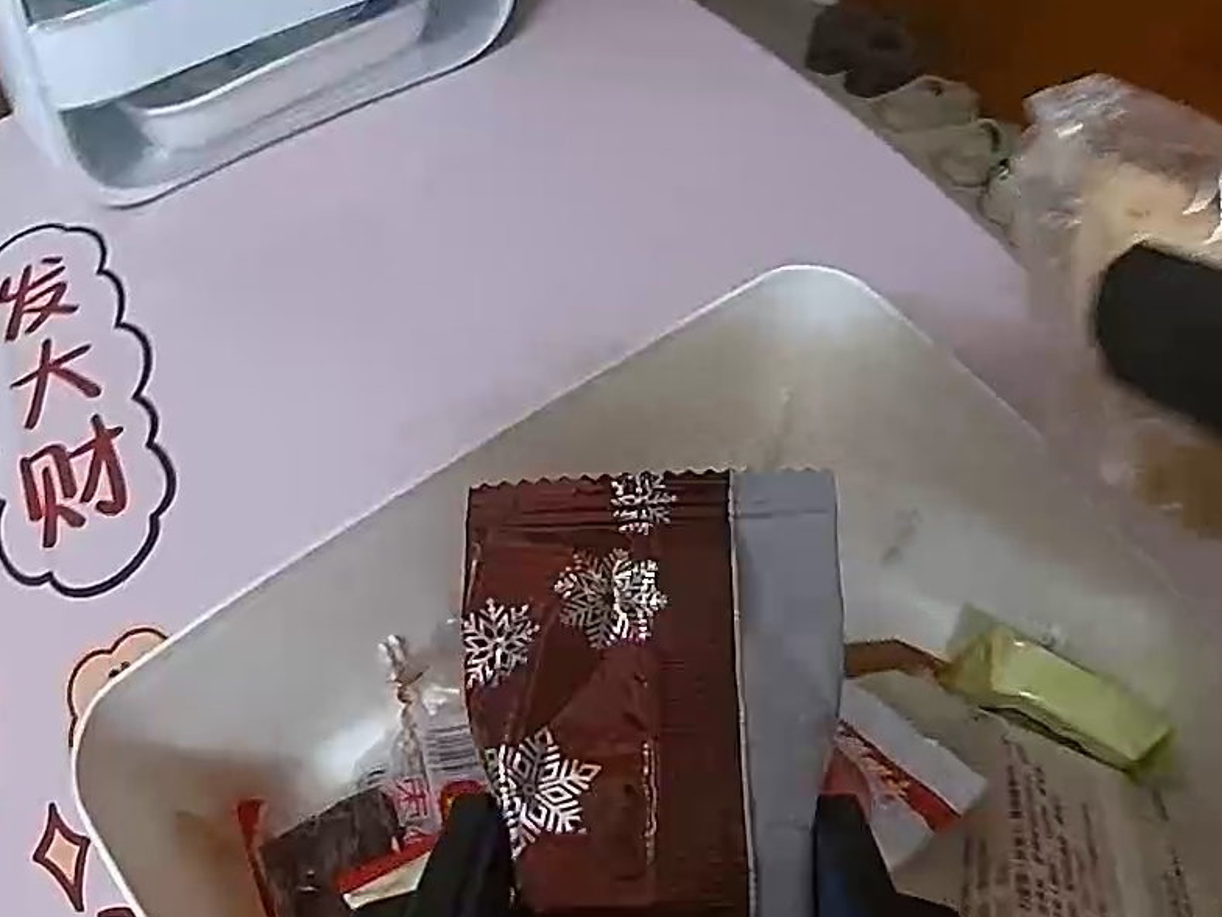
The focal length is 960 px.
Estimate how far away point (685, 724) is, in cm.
11.6
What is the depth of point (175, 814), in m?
0.210
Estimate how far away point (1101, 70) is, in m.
1.436
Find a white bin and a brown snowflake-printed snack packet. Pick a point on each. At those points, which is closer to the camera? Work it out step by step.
White bin: pixel (356, 7), depth ≈ 36.7 cm
Brown snowflake-printed snack packet: pixel (650, 626), depth ≈ 12.2 cm
Comparison: 12.2 < 36.7
Answer: brown snowflake-printed snack packet
